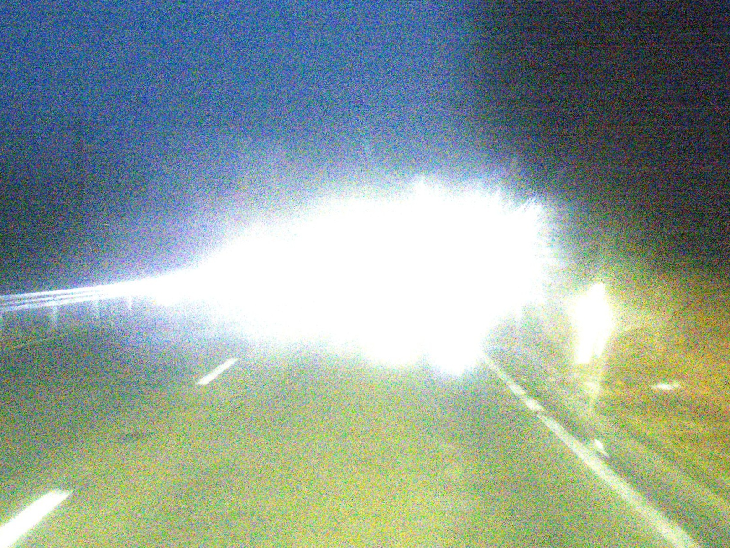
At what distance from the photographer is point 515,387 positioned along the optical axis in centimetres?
1672

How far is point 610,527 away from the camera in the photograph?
845cm

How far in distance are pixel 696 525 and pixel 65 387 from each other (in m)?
9.47

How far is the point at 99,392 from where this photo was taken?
52.0 feet

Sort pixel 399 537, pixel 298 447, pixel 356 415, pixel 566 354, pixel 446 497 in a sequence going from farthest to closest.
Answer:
1. pixel 566 354
2. pixel 356 415
3. pixel 298 447
4. pixel 446 497
5. pixel 399 537

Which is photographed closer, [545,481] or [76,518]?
[76,518]

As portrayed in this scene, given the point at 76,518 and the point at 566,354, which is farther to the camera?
the point at 566,354

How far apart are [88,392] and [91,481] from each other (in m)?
6.40

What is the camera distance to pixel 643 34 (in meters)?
25.9

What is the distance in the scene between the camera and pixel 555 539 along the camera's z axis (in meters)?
8.09

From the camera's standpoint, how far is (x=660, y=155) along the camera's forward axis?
24.8 m

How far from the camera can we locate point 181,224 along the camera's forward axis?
204ft

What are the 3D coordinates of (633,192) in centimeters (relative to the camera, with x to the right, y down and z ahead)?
(429, -130, 2491)

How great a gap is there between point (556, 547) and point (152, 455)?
13.1 ft

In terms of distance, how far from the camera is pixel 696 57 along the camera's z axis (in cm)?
2281

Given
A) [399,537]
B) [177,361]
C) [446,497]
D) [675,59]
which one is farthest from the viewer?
[675,59]

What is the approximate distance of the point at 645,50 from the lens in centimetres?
2547

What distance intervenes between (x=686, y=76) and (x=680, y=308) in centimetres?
699

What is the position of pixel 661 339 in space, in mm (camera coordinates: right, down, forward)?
(3556, 774, 18713)

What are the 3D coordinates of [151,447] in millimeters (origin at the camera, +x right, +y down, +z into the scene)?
(-1605, 1295, 11780)

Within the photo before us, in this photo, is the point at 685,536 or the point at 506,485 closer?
the point at 685,536

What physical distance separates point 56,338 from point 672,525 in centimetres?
1896

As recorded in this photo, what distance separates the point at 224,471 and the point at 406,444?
1688 mm
